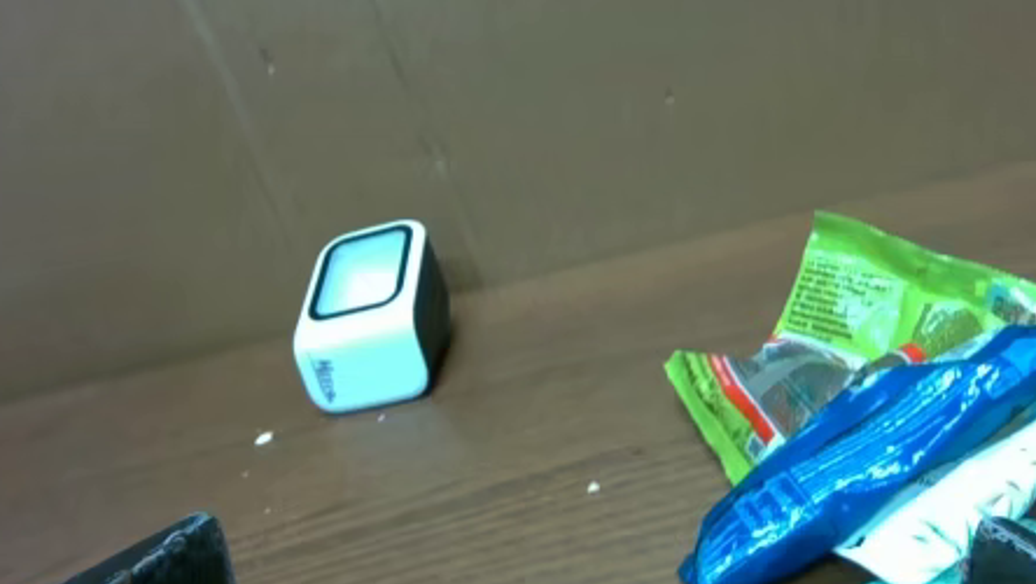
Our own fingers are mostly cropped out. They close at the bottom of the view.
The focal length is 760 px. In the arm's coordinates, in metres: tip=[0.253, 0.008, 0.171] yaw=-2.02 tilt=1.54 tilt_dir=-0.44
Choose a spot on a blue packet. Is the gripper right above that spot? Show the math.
Blue packet: at (897, 426)
Where the gripper would land: below the picture
Offset right in the picture: about 0.082 m
Offset up in the picture: about 0.164 m
Picture right, in the arm's axes = (cos(yaw), sin(yaw)) = (cos(-2.02), sin(-2.02)) = (-0.434, -0.901)
Picture up, in the arm's axes = (-sin(yaw), cos(yaw)) = (0.901, -0.434)
Move = offset right * picture right + offset up * picture up = 0.082 * (-0.434, -0.901) + 0.164 * (0.901, -0.434) = (0.112, -0.145) m
Target = tip + move = (0.253, 0.008) + (0.112, -0.145) = (0.365, -0.137) m
Length of the move = sqrt(0.112^2 + (-0.145)^2) = 0.183 m
Lined up (within 0.02 m)? 0.183 >= 0.02, so no
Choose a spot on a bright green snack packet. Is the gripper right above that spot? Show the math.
Bright green snack packet: at (892, 302)
Where the gripper would land: below the picture
Offset right in the picture: about 0.116 m
Offset up in the picture: about 0.269 m
Picture right, in the arm's axes = (cos(yaw), sin(yaw)) = (cos(-2.02), sin(-2.02)) = (-0.434, -0.901)
Picture up, in the arm's axes = (-sin(yaw), cos(yaw)) = (0.901, -0.434)
Move = offset right * picture right + offset up * picture up = 0.116 * (-0.434, -0.901) + 0.269 * (0.901, -0.434) = (0.192, -0.221) m
Target = tip + move = (0.253, 0.008) + (0.192, -0.221) = (0.445, -0.213) m
Length of the move = sqrt(0.192^2 + (-0.221)^2) = 0.293 m
Lined up (within 0.02 m)? 0.293 >= 0.02, so no
